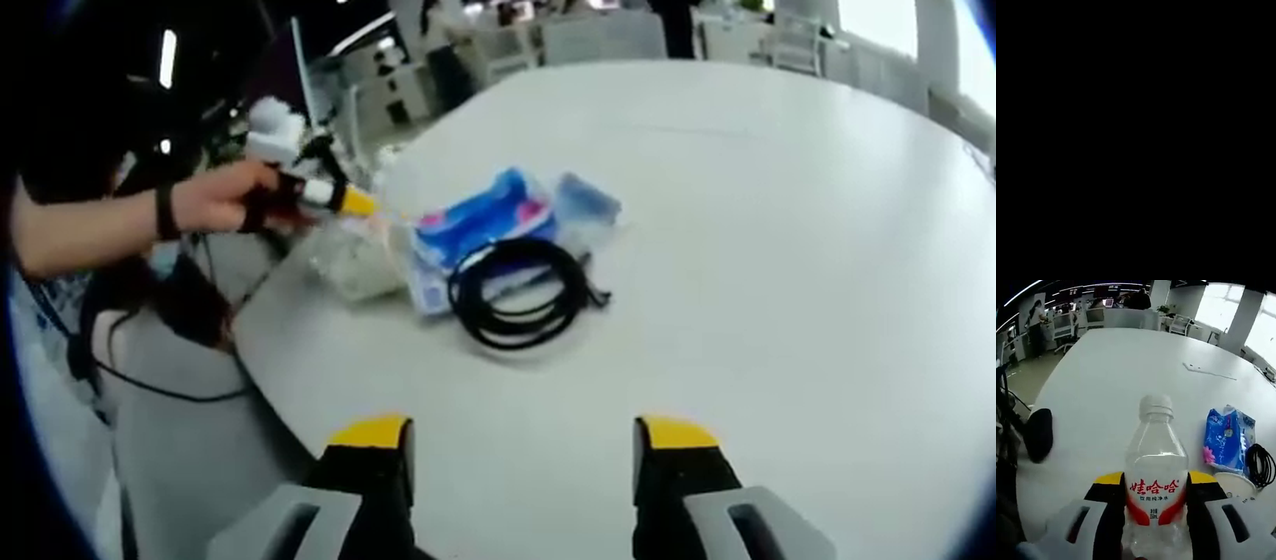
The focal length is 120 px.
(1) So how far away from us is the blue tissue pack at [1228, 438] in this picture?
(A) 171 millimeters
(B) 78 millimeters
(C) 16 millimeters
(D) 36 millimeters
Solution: (A) 171 millimeters
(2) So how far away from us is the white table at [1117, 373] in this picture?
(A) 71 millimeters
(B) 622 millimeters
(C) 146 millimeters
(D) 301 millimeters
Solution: (D) 301 millimeters
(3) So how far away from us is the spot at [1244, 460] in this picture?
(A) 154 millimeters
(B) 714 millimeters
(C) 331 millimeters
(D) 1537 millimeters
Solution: (A) 154 millimeters
